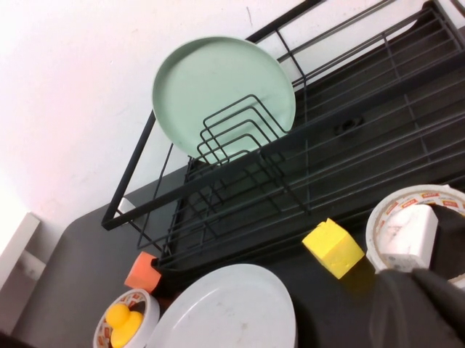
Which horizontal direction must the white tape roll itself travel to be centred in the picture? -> left
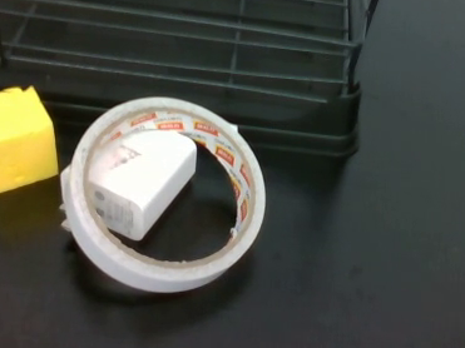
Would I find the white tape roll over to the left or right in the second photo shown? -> left
